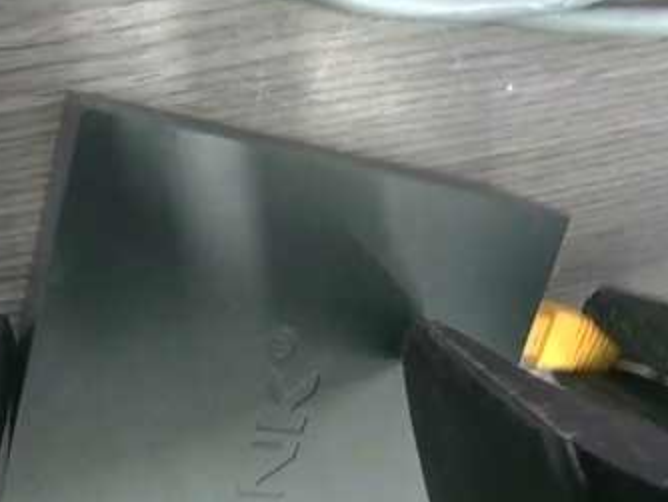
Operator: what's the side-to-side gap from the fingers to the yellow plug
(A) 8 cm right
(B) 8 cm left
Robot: (A) 8 cm right
